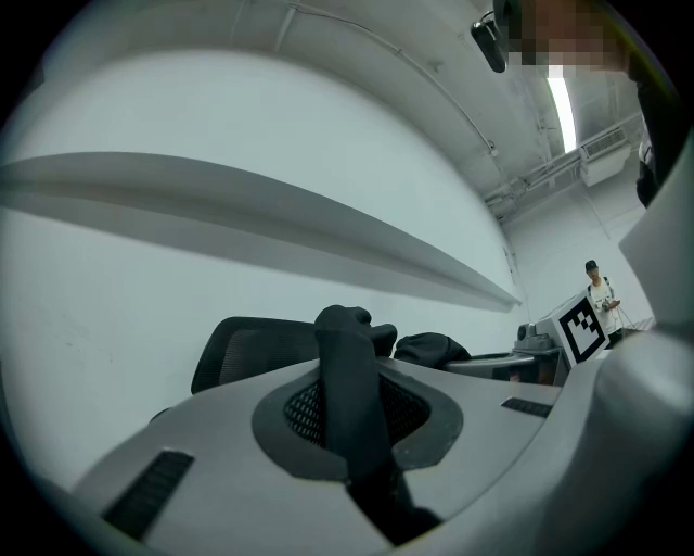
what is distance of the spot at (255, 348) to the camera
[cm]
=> I'd say 27.8cm.
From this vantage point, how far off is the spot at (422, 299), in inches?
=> 26.4in or so.
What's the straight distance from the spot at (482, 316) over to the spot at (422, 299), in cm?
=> I get 80.7cm.
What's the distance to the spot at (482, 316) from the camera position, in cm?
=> The spot at (482, 316) sits about 102.3cm away.
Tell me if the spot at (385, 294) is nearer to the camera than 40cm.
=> No.
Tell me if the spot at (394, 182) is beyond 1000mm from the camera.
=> No.
